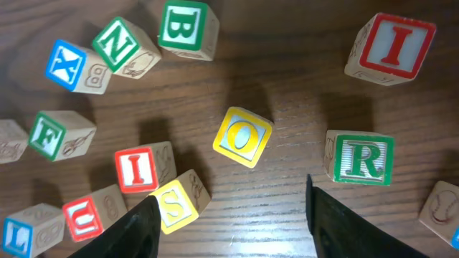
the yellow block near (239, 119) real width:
2.9cm
